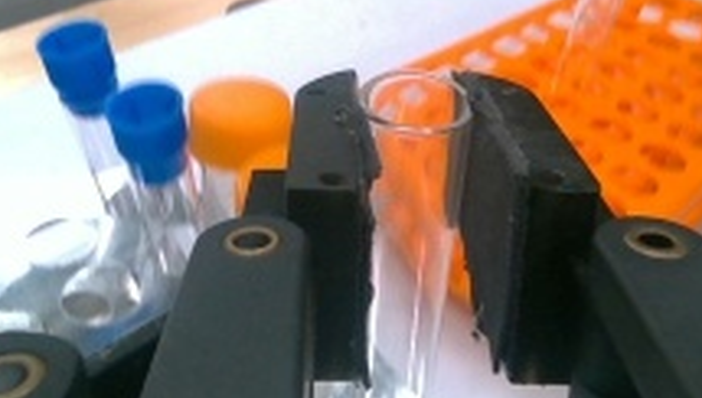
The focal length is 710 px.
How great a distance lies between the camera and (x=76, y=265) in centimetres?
17.5

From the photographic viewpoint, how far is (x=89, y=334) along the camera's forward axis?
0.526 feet

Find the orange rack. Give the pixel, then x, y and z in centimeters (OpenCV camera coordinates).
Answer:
(690,83), at (15.1, -5.2, 31.4)

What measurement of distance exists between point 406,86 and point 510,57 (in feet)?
0.768

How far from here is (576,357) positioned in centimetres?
8.5

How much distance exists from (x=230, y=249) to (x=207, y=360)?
0.017 m

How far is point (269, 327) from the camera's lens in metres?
0.063

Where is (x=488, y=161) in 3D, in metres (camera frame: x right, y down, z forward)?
(0.018, -0.005, 0.092)

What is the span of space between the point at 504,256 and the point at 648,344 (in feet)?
0.083

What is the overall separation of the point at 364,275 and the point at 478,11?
0.403 m

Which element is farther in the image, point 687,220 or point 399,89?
point 687,220

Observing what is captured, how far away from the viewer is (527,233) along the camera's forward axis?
82 mm

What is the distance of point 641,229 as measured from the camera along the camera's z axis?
7.7cm

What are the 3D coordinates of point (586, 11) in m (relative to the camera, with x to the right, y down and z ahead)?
(0.087, -0.070, 0.259)

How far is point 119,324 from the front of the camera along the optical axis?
16.4 centimetres

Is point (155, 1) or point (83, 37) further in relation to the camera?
point (155, 1)

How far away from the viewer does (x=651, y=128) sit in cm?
28.4

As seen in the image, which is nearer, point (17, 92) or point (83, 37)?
point (83, 37)
